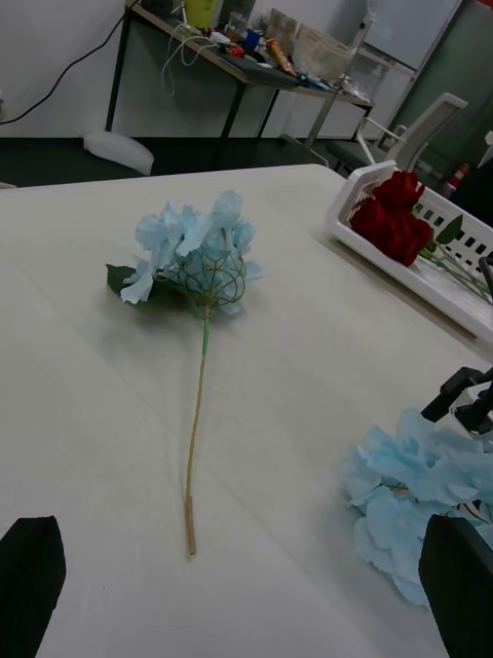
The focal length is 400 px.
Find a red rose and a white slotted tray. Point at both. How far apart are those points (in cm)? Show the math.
Red rose: at (401, 190), depth ≈ 72.9 cm
White slotted tray: at (475, 239), depth ≈ 81.2 cm
Gap in the image plane ≈ 19.6 cm
Depth gap = 81.2 - 72.9 = 8.3 cm
Straight-line distance = sqrt(gap in the image plane^2 + depth gap^2) = sqrt(19.6^2 + 8.3^2) = 21.3 cm
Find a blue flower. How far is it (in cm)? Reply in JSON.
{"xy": [210, 259], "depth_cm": 38.7}
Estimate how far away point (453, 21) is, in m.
4.452
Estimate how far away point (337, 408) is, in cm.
41.8
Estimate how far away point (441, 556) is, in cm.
9.9
